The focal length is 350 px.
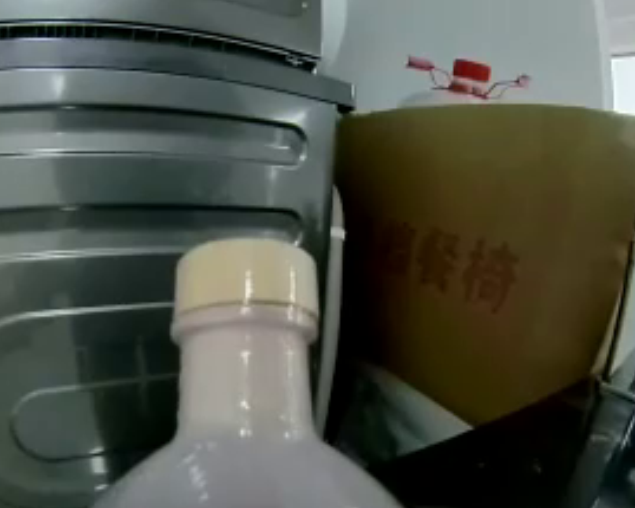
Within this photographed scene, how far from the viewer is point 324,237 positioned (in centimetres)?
43.2

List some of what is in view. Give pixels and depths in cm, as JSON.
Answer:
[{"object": "brown cardboard box", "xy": [506, 265], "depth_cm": 46.0}]

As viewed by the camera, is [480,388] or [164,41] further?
[480,388]

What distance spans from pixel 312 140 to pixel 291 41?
0.11 metres

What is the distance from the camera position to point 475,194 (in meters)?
0.50

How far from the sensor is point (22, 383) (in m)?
0.25

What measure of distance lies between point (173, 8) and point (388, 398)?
0.65 meters

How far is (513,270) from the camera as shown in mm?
452

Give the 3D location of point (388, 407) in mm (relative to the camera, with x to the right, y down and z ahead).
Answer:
(140, 279, 627)

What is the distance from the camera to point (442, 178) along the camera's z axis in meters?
0.54

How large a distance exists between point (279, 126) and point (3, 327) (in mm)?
344

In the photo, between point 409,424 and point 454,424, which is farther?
point 409,424

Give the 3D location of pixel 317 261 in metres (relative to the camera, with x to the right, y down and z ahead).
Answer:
(0.000, 0.008, 0.429)

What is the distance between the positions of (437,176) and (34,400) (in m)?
0.59

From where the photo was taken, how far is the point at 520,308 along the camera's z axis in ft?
1.45

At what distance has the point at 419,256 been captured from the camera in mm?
572

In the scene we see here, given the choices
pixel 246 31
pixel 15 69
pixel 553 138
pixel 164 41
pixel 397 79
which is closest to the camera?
pixel 15 69

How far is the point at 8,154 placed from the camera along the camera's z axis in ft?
0.80
